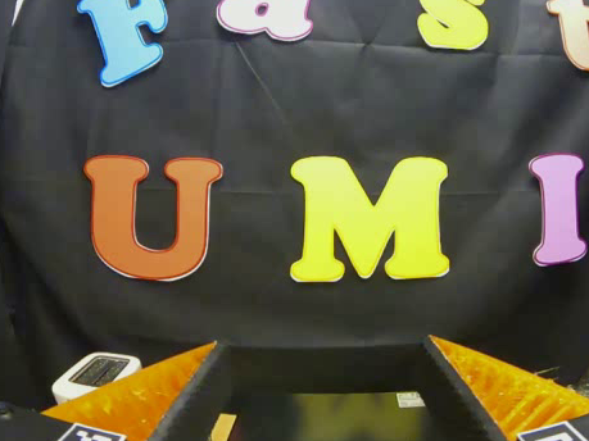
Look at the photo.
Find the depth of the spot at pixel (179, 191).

Approx. 78.8 cm

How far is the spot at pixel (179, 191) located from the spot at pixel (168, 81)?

Approx. 26.4 cm

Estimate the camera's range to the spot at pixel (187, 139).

Approx. 79.2 cm

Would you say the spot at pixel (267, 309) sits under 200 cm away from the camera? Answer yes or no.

Yes

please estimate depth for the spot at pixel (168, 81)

Approx. 78.2 cm

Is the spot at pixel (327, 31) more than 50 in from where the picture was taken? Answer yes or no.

No

